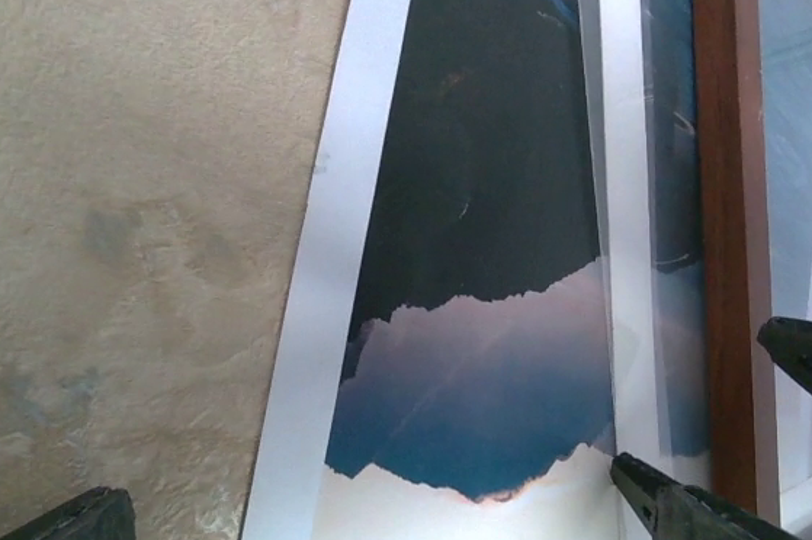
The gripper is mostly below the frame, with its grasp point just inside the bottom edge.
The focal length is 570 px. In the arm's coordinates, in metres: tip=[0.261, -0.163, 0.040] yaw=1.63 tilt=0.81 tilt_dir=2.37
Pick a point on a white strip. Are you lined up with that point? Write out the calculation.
White strip: at (302, 394)
Going straight down, the gripper lands at: (305, 488)
Gap right in the picture ≈ -0.001 m
Gap up in the picture ≈ 0.019 m
Picture right, in the arm's axes = (cos(yaw), sin(yaw)) = (cos(1.63), sin(1.63)) = (-0.059, 0.998)
Picture up, in the arm's axes = (-sin(yaw), cos(yaw)) = (-0.998, -0.059)
Move = gap right * picture right + gap up * picture up = -0.001 * (-0.059, 0.998) + 0.019 * (-0.998, -0.059) = (-0.019, -0.002) m
Target = tip + move = (0.261, -0.163) + (-0.019, -0.002) = (0.242, -0.165) m
Distance to move = sqrt((-0.019)^2 + (-0.002)^2) = 0.019 m
Lined up (within 0.02 m)? 0.019 < 0.02, so yes
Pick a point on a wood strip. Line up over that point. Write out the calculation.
Wood strip: at (725, 6)
Going straight down, the gripper lands at: (305, 488)
Gap right in the picture ≈ 0.165 m
Gap up in the picture ≈ 0.155 m
Picture right, in the arm's axes = (cos(yaw), sin(yaw)) = (cos(1.63), sin(1.63)) = (-0.059, 0.998)
Picture up, in the arm's axes = (-sin(yaw), cos(yaw)) = (-0.998, -0.059)
Move = gap right * picture right + gap up * picture up = 0.165 * (-0.059, 0.998) + 0.155 * (-0.998, -0.059) = (-0.164, 0.156) m
Target = tip + move = (0.261, -0.163) + (-0.164, 0.156) = (0.097, -0.007) m
Distance to move = sqrt((-0.164)^2 + 0.156^2) = 0.226 m
Lined up to begin with (within 0.02 m)? 0.226 >= 0.02, so no
